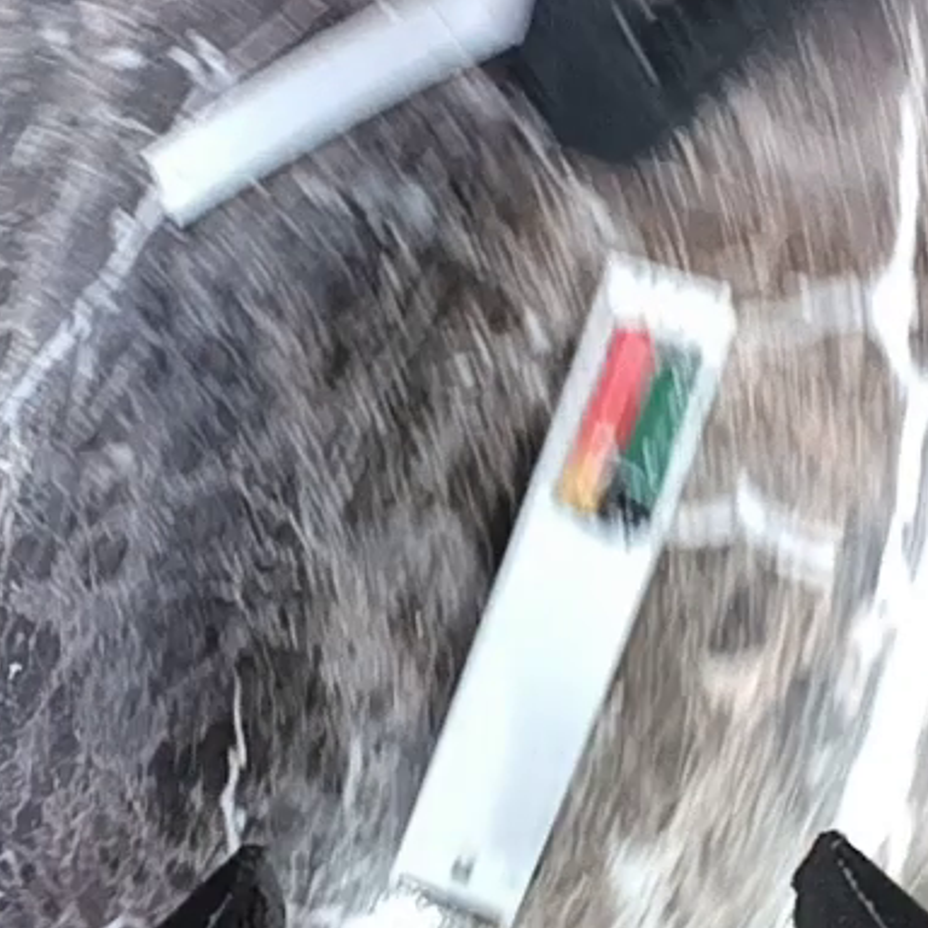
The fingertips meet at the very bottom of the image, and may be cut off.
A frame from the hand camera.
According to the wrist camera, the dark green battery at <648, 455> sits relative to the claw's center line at 13 mm up.
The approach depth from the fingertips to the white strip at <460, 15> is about 208 mm.
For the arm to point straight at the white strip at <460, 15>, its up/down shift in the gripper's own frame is 115 mm up.
